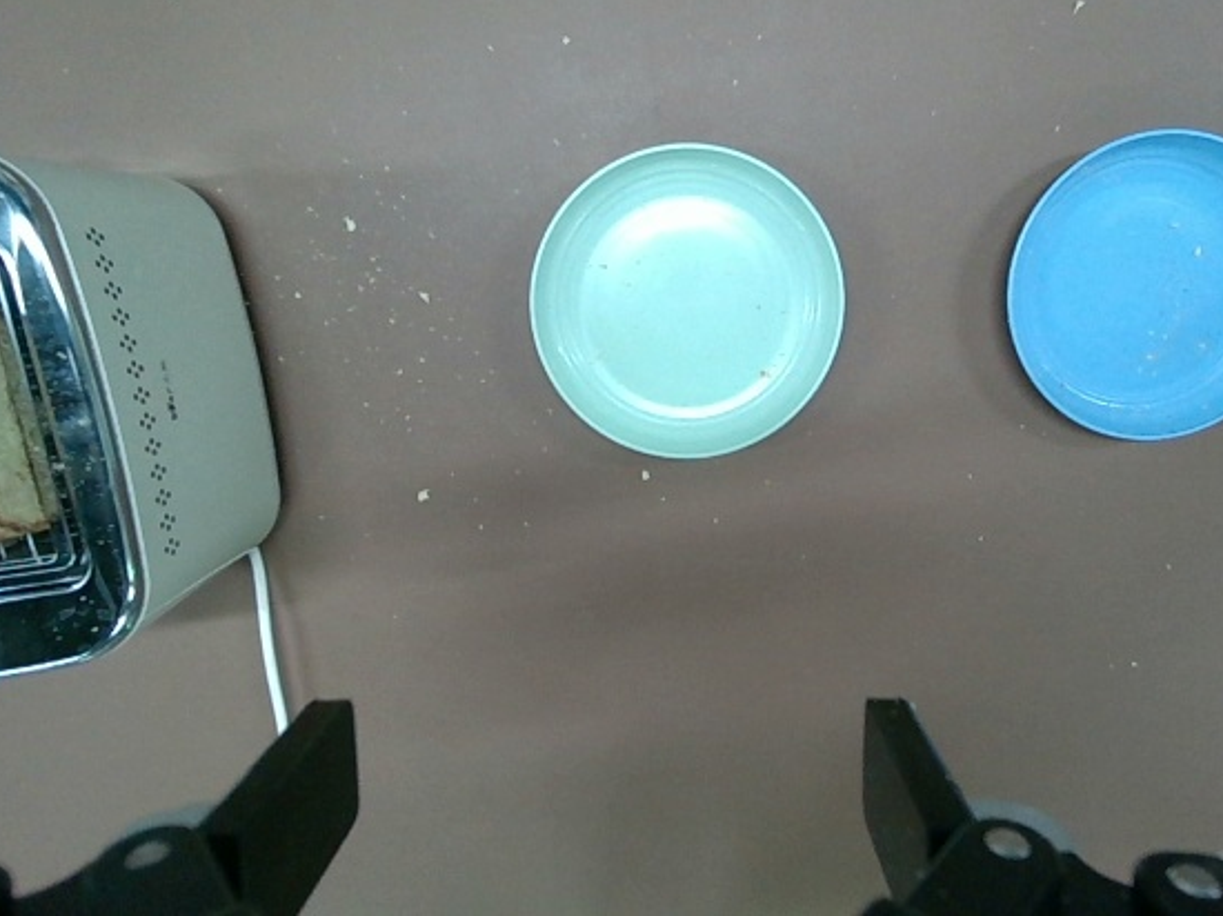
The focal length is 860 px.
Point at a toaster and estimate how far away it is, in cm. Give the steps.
Location: (105, 270)
Edge pixels: (114, 174), (114, 645)
Apparent size = 645 − 174 = 471 px
Real size ≈ 24.3 cm
Depth = focal length × real size / apparent size = 860 × 24.3 / 471 = 44.4 cm
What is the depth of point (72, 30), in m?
0.533
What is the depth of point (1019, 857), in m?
0.101
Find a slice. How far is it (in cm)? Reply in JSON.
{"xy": [1, 499], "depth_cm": 37.2}
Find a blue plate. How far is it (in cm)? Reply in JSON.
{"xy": [1161, 265], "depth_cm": 55.7}
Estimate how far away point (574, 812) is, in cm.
62.3
